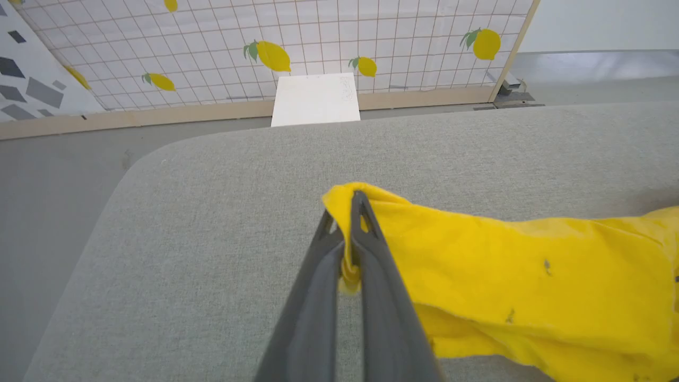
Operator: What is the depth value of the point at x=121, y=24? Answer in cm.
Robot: approximately 60.9 cm
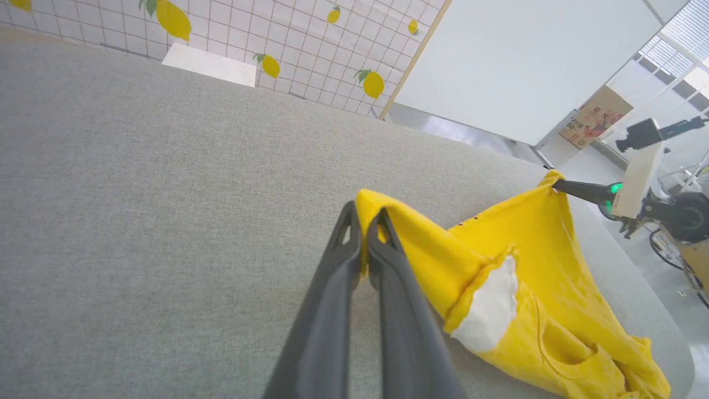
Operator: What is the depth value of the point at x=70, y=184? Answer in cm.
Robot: approximately 18.7 cm
